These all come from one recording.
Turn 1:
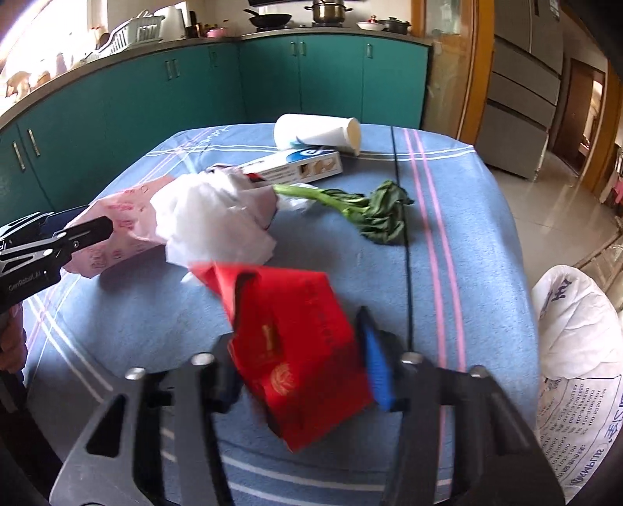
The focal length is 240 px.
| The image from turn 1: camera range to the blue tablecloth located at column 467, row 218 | 17.3 cm |
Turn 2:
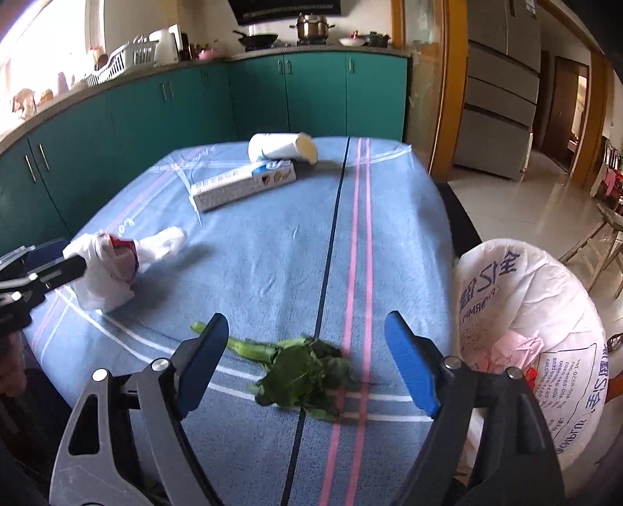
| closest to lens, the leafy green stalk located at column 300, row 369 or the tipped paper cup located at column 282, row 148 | The leafy green stalk |
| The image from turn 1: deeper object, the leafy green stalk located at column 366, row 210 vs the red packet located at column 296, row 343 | The leafy green stalk |
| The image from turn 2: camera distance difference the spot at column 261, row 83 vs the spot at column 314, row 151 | 104.3 cm |
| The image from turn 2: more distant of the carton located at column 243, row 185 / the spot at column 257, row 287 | The carton located at column 243, row 185 |
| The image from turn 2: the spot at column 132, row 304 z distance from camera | 17.1 cm |
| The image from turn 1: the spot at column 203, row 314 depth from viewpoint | 13.3 cm |
